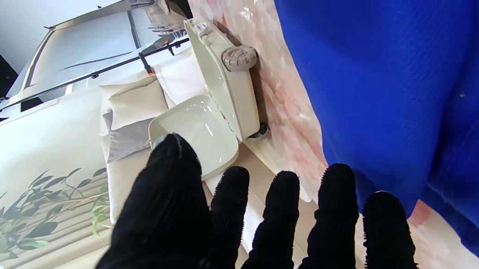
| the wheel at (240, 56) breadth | 57 millimetres. |
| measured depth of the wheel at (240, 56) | 406 millimetres. |
